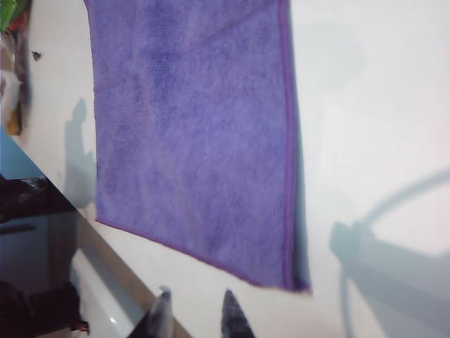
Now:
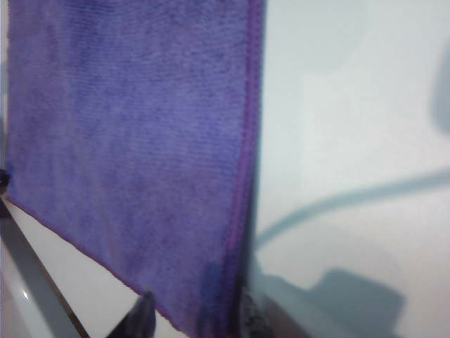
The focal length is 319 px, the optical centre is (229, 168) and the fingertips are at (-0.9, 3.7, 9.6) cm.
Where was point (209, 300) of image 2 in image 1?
[276, 251]
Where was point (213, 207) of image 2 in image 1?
[271, 182]
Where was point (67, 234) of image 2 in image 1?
[154, 235]
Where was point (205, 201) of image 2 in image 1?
[265, 179]
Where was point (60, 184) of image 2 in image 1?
[147, 196]
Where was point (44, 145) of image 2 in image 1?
[131, 169]
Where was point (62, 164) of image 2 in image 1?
[148, 180]
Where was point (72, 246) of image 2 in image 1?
[160, 245]
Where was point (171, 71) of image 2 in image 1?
[230, 92]
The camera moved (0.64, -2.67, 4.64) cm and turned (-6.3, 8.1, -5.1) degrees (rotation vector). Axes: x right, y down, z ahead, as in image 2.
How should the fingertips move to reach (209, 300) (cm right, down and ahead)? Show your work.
Same point in image 1: (276, 251)
Lens distortion: small
Without the rotation = (276, 251) rotated by (6.3, -8.1, 5.1) degrees = (224, 216)
Disparity in y = 216 − 300 = -84 px
Pixels from centre = 216 − 168 = 48 px
Depth = (focal length × move down − pixels from centre × move ahead) ÷ disparity = (319 × (-2.67) − 48 × 4.64) ÷ (-84) = (-851.73 − 222.72) ÷ (-84) = -1074.45 ÷ (-84) = 12.8 cm
Right of the camera = (x − centre x) × depth ÷ focal length = (209 − 229) × 12.8 ÷ 319 = -0.8 cm
Down from the camera = (y − centre y) × depth ÷ focal length = (300 − 168) × 12.8 ÷ 319 = 5.3 cm
From the fingertips = (right, down, depth) − fingertips = (-0.8, 5.3, 12.8) − (-0.9, 3.7, 9.6) = (0.1, 1.6, 3.2) cm
Between the fingers? no
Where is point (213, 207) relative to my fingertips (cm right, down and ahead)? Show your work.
Same point in image 1: (271, 182)
Lens distortion: small
Without the rotation = (271, 182) rotated by (6.3, -8.1, 5.1) degrees = (226, 149)
Disparity in y = 149 − 207 = -58 px
Pixels from centre = 149 − 168 = -19 px
Depth = (focal length × move down − pixels from centre × move ahead) ÷ disparity = (319 × (-2.67) − (-19) × 4.64) ÷ (-58) = (-851.73 − (-88.16)) ÷ (-58) = -763.57 ÷ (-58) = 13.2 cm
Right of the camera = (x − centre x) × depth ÷ focal length = (213 − 229) × 13.2 ÷ 319 = -0.7 cm
Down from the camera = (y − centre y) × depth ÷ focal length = (207 − 168) × 13.2 ÷ 319 = 1.6 cm
From the fingertips = (right, down, depth) − fingertips = (-0.7, 1.6, 13.2) − (-0.9, 3.7, 9.6) = (0.2, -2.1, 3.6) cm
Between the fingers? no
